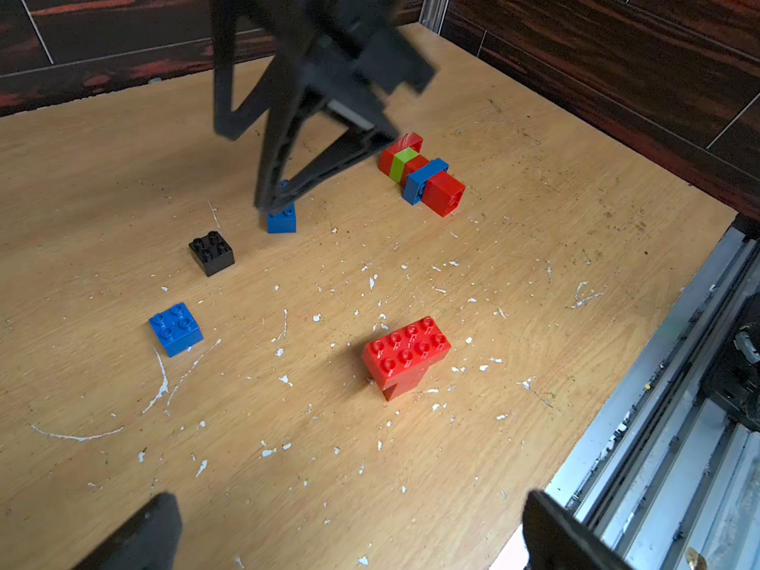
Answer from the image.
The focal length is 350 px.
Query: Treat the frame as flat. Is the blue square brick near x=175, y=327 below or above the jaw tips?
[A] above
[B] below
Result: [A] above
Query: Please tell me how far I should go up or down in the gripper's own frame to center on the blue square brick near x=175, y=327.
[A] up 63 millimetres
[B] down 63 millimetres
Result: [B] down 63 millimetres
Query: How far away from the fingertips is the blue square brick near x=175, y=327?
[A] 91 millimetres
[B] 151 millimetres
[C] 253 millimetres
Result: [C] 253 millimetres
